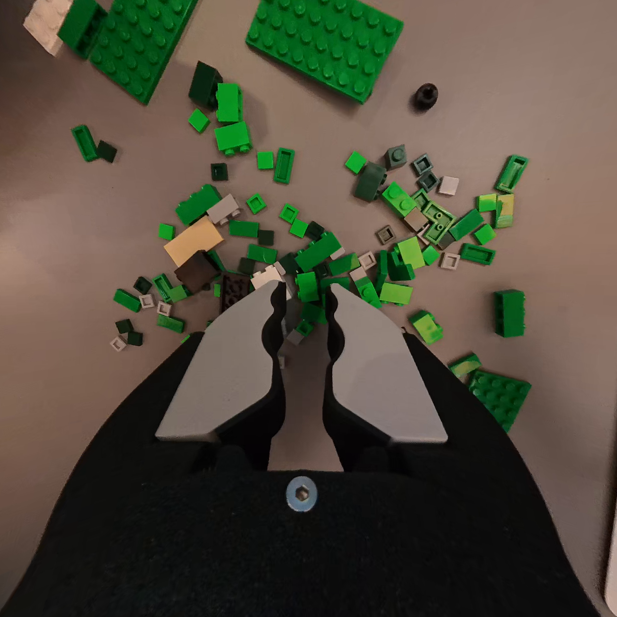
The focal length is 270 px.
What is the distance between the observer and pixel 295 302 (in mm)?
158

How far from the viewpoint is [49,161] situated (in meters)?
0.149

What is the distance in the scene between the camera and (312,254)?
143 millimetres

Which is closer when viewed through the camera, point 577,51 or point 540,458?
point 577,51

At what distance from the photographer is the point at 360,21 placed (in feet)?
0.378

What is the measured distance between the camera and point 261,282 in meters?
0.149

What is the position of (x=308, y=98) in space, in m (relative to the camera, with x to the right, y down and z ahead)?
(0.000, -0.103, 0.132)

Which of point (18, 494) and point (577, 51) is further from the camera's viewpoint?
point (18, 494)

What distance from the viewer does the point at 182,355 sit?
8.4cm

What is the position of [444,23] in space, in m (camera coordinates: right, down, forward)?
(0.061, -0.127, 0.121)

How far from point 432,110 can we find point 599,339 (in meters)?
0.150

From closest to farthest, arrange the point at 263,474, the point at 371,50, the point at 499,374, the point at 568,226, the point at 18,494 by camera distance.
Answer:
the point at 263,474, the point at 371,50, the point at 568,226, the point at 499,374, the point at 18,494

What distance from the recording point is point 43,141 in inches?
5.75

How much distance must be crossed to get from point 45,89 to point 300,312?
0.179m

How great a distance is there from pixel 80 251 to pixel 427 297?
0.205 m

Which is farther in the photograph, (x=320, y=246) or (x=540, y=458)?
(x=540, y=458)

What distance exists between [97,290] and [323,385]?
0.151 metres

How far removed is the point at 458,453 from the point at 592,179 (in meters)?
0.156

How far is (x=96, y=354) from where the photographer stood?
177mm

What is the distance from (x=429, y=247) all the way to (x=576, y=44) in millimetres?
102

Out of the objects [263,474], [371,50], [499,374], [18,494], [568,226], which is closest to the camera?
[263,474]

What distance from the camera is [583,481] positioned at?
172 mm

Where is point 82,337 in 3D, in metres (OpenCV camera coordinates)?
(-0.147, 0.019, 0.174)
